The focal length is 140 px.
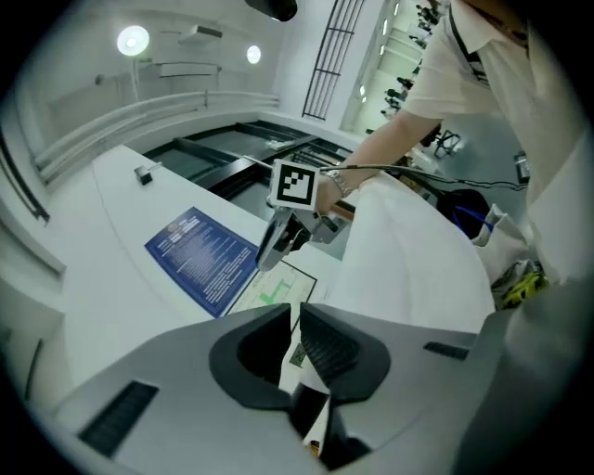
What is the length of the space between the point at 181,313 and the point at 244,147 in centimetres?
276.7

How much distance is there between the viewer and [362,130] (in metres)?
4.019

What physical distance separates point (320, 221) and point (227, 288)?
0.391 meters

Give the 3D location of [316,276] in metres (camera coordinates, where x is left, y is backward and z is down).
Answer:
(-0.085, -0.538, 0.169)

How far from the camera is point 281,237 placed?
0.229m

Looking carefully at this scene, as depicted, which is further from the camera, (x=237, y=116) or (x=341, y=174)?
(x=237, y=116)

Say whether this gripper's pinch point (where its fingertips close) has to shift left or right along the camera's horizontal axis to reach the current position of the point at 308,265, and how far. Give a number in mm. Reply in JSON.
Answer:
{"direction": "right", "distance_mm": 46}

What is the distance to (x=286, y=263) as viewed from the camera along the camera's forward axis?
54.2 centimetres

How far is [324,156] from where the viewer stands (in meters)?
2.609

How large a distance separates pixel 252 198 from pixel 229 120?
306.3 cm

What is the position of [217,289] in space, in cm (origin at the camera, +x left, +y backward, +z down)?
(26.0, -41.7, 18.7)

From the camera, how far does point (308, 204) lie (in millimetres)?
208

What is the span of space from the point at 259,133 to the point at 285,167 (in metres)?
3.695

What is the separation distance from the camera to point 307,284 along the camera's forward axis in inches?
19.97

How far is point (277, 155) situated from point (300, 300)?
79.59 inches

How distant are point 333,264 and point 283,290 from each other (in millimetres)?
252

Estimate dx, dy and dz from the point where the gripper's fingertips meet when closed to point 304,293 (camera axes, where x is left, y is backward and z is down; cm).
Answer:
(-2.6, -37.2, 16.1)

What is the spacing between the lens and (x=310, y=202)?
0.208m

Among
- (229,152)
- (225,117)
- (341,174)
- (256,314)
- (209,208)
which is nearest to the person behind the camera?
(256,314)

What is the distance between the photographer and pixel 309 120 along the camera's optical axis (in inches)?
150.97

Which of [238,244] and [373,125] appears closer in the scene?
[238,244]

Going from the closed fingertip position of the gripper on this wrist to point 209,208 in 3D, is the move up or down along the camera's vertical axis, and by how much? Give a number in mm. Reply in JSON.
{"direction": "up", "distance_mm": 183}

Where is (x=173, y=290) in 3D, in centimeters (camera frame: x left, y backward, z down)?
(41.7, -37.1, 19.4)

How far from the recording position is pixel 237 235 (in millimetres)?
571

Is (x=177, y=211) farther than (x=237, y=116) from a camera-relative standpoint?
No

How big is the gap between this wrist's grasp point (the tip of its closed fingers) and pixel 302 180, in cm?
16.2

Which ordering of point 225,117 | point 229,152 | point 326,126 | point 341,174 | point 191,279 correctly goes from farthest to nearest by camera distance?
point 326,126, point 225,117, point 229,152, point 191,279, point 341,174
